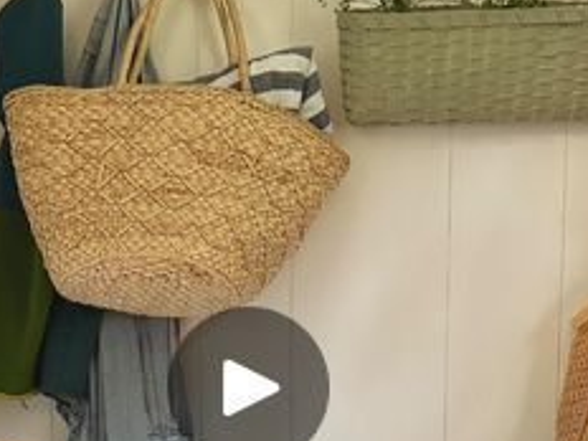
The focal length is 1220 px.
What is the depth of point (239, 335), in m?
1.927
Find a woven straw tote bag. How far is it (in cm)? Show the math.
Pixel: (168, 178)
Opposite edges: (19, 183), (345, 171)
Apparent size = sqrt((345 - 19)^2 + (183 - 171)^2) = 326 px
Actual size: about 43.7 cm
Depth = focal length * actual size / apparent size = 1220 * 43.7 / 326 = 163.5 cm
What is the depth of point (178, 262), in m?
1.640
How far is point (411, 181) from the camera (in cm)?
188.8
